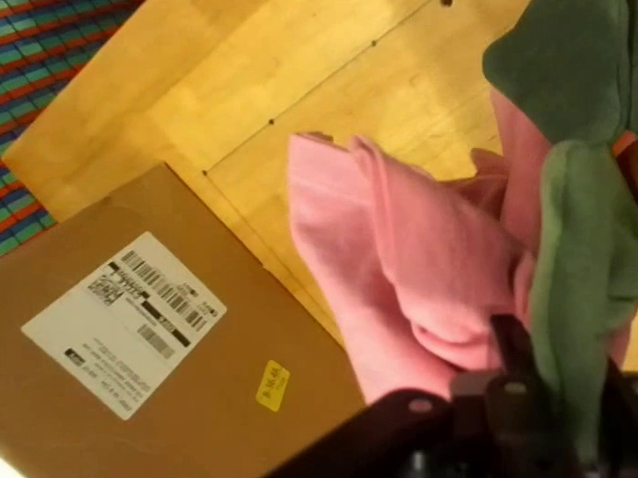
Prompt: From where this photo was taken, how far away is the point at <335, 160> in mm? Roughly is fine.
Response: 218 mm

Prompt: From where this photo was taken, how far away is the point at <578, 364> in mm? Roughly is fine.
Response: 131 mm

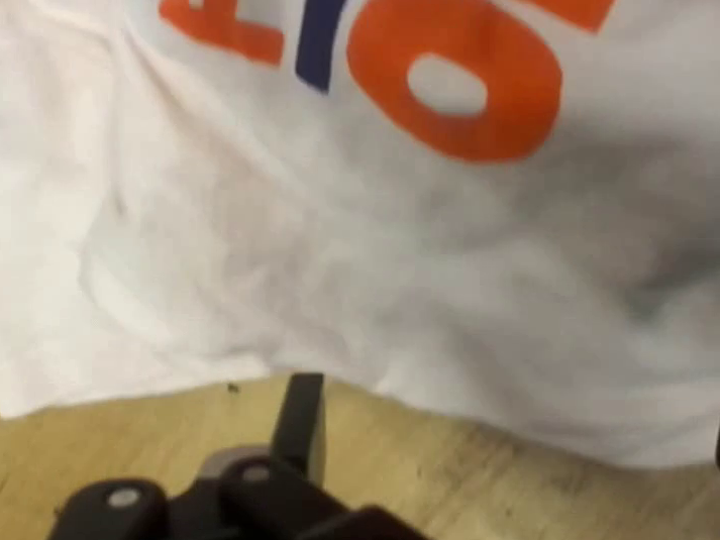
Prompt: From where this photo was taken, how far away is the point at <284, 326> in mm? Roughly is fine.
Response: 229 mm

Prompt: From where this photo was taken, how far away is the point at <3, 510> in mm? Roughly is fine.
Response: 293 mm

